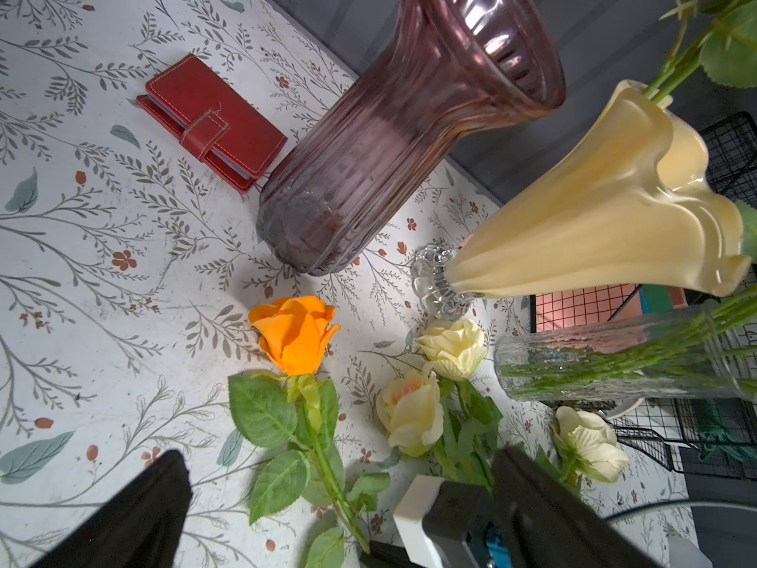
Tell me the sideways distance I'd have to cover to line up with the orange rose seen at x=294, y=334.
The lateral shift required before the jaws line up with the orange rose seen at x=294, y=334 is 3.0 cm left.

how far ahead along the gripper direction is the orange rose seen at x=294, y=334
The orange rose seen at x=294, y=334 lies ahead of the gripper tips, along the gripper axis, by 12.0 cm.

